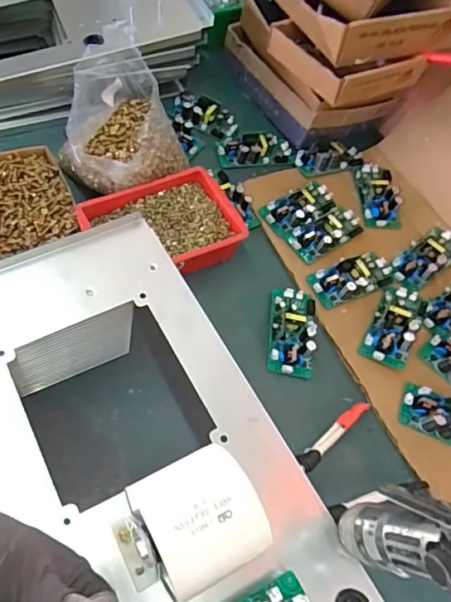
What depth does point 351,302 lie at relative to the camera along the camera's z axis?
0.679 metres

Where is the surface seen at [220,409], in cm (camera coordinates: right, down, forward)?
(-0.9, 9.4, 41.5)

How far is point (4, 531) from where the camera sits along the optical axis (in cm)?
25.9

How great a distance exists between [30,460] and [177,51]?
2.045 feet

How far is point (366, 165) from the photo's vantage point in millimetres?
806

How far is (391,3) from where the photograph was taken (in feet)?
2.297

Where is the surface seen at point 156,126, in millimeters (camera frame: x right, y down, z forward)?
(-104, -243, 655)

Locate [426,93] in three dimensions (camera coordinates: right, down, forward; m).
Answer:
(0.305, -0.330, 0.828)

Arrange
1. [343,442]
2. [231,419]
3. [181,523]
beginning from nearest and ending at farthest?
[181,523] < [231,419] < [343,442]

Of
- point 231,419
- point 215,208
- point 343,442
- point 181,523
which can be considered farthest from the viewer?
point 215,208

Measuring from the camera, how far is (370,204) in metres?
0.765

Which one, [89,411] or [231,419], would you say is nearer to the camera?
[231,419]

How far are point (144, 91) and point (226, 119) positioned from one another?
0.159 meters

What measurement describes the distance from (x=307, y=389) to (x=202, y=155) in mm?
403

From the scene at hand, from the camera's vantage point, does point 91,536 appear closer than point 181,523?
No

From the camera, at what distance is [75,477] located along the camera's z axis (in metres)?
0.492

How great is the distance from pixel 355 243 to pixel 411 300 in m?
0.108

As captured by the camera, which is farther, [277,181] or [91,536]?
[277,181]

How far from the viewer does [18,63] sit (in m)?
0.636

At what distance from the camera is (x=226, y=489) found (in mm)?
306

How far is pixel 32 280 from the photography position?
43.0 centimetres

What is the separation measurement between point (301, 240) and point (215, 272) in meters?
0.133

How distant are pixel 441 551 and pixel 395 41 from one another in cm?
59.8
